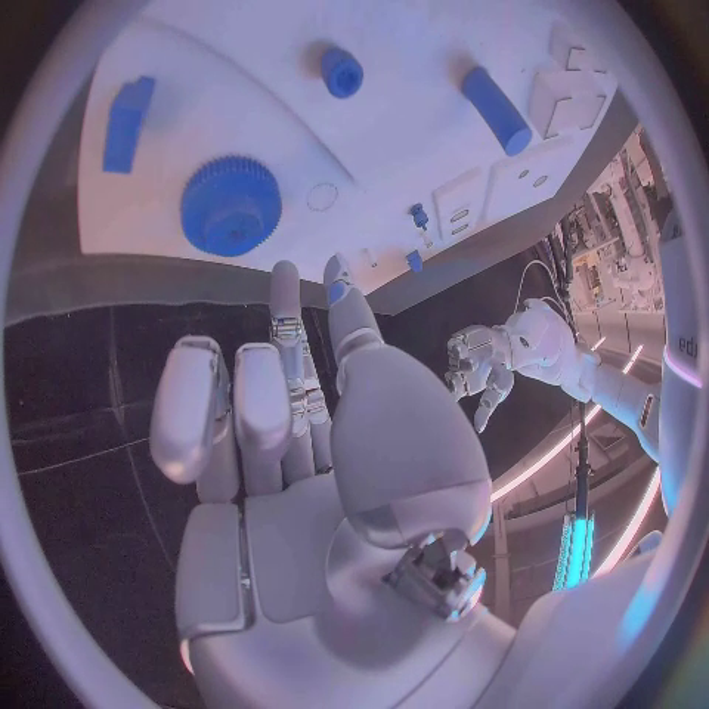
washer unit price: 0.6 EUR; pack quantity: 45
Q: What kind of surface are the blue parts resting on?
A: They are on a white tabletop or board.
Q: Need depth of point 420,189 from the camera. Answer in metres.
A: 0.147 metres
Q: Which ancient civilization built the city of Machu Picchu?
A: The Inca
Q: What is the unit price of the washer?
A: 0.6 EUR
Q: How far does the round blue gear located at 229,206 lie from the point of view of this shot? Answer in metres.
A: 0.082 metres
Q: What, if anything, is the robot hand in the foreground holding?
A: Nothing
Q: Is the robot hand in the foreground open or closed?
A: The hand is open, with its fingers extended.
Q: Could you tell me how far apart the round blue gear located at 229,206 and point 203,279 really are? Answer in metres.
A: 0.097 metres
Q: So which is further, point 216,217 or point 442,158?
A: point 442,158
